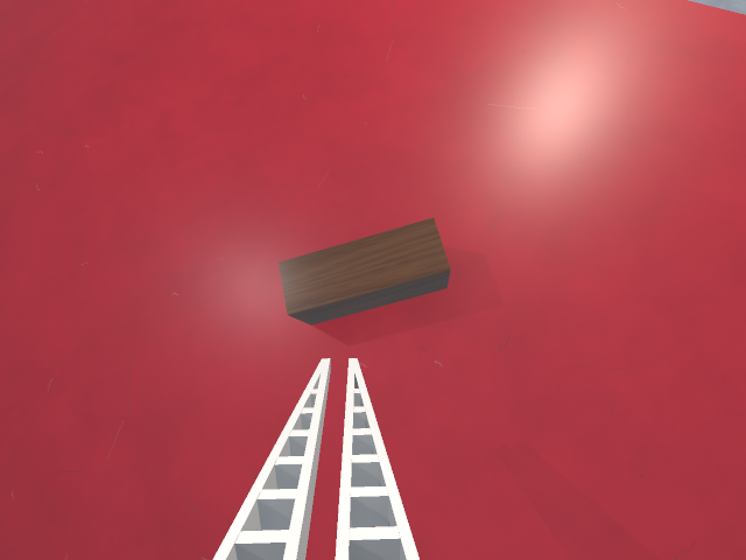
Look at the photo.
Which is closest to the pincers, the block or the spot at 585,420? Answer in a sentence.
It's the block that's closer.
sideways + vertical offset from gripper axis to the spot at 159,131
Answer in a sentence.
You'd go 19 centimeters left and 11 centimeters up.
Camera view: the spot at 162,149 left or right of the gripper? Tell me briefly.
Left, no doubt.
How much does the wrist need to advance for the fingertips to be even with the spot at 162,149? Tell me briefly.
23 centimeters ahead.
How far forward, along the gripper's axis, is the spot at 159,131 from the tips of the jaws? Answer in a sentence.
The spot at 159,131 is 25 centimeters ahead.
